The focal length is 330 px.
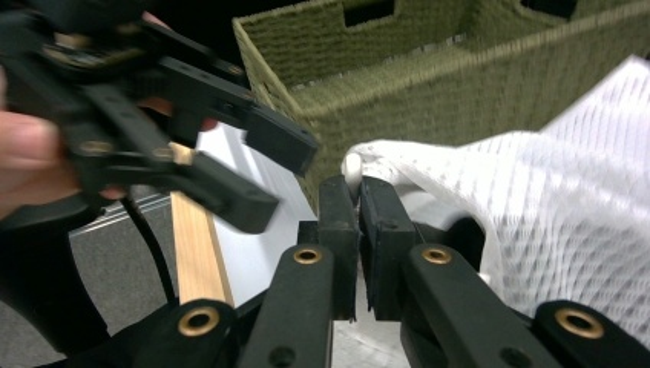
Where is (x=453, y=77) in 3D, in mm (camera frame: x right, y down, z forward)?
(102, -85, 262)

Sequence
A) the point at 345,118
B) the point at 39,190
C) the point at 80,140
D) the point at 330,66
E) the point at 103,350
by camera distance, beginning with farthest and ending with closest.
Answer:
1. the point at 330,66
2. the point at 103,350
3. the point at 345,118
4. the point at 39,190
5. the point at 80,140

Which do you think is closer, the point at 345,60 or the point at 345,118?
the point at 345,118

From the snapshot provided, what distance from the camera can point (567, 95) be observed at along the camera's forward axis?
0.335 metres

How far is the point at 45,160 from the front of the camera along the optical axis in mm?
134

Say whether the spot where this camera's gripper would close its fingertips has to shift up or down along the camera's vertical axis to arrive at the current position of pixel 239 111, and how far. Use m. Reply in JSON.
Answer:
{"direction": "up", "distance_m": 0.048}

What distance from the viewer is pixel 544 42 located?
27.5 centimetres

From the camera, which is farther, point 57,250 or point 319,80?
point 319,80

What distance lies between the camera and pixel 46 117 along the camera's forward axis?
0.432 feet

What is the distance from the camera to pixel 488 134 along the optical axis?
325 millimetres

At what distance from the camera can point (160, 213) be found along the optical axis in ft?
4.199

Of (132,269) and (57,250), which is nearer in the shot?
(57,250)

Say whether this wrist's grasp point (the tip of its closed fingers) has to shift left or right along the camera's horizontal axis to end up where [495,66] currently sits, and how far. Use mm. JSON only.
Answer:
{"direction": "right", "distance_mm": 133}

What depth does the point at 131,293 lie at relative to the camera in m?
1.067

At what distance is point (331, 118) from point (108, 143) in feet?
0.479

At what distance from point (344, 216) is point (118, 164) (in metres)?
0.096

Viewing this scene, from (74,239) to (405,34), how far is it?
1.388 metres

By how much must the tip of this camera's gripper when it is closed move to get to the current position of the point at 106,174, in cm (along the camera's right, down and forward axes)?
(-9.2, -1.2, 1.3)

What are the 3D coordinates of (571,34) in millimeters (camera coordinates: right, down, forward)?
(210, -127, 280)

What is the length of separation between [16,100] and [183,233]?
0.743 feet

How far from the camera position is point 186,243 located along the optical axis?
33.4cm

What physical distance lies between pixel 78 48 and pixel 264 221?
0.103 metres

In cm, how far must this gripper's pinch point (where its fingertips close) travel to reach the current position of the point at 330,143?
14.7

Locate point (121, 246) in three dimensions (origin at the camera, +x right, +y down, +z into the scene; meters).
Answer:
(-0.740, 0.226, 1.214)

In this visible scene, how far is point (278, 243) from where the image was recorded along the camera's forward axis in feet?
1.005

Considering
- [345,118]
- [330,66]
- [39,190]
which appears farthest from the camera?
[330,66]

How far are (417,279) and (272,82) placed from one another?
0.834 feet
